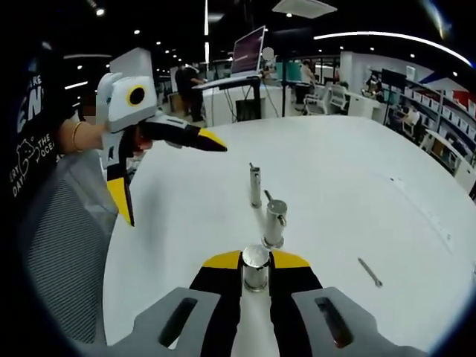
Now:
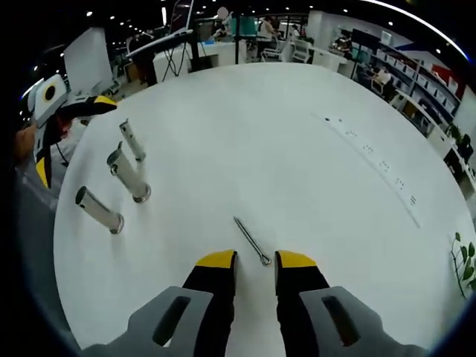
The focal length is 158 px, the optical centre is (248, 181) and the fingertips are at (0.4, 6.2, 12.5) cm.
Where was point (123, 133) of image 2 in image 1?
[253, 178]
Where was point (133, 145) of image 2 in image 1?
[256, 191]
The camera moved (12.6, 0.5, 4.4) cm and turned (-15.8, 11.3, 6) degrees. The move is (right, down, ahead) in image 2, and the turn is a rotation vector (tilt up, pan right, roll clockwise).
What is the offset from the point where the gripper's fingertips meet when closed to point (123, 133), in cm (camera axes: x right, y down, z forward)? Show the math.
In image 1: (253, 178)
Lens distortion: too large to triangulate
Depth by eye ≈ 14.7 cm
Right of the camera ≈ -15.8 cm
Down from the camera ≈ -6.1 cm
Offset = (right, down, depth) − fingertips = (-15.8, -6.1, 14.7) − (0.4, 6.2, 12.5) = (-16.2, -12.3, 2.2) cm
Would the fingertips close on that exact spot? no
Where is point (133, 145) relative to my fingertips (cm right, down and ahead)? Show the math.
In image 1: (256, 191)
Lens distortion: too large to triangulate
Depth by eye ≈ 16.8 cm
Right of the camera ≈ -15.5 cm
Down from the camera ≈ -4.9 cm
Offset = (right, down, depth) − fingertips = (-15.5, -4.9, 16.8) − (0.4, 6.2, 12.5) = (-15.9, -11.1, 4.3) cm
Would the fingertips close on that exact spot? no
